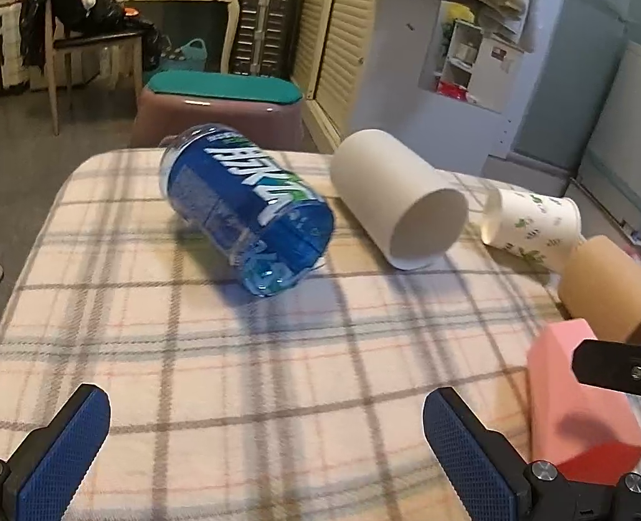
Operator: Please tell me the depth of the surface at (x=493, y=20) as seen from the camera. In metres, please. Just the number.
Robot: 1.001
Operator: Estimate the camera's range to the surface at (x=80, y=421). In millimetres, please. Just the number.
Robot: 77
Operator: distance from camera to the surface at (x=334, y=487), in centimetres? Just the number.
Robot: 14.7
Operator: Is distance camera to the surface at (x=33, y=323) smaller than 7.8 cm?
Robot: no
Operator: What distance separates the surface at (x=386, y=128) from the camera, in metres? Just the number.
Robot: 1.267
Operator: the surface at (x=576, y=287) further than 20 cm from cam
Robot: yes
